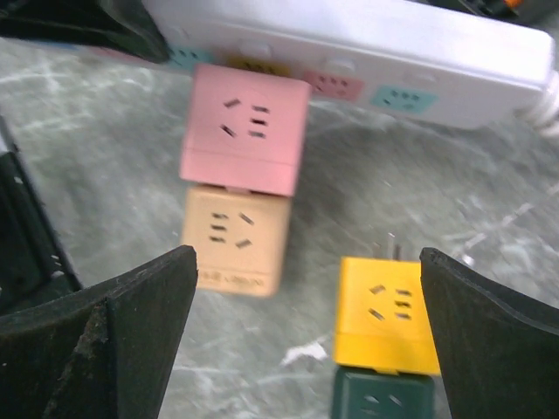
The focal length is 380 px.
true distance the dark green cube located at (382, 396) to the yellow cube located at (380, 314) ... 1.8 in
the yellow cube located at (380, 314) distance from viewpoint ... 8.0 in
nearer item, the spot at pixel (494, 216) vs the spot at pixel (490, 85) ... the spot at pixel (490, 85)
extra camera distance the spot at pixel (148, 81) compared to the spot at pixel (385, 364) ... 5.2 in
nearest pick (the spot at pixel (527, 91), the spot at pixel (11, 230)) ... the spot at pixel (527, 91)
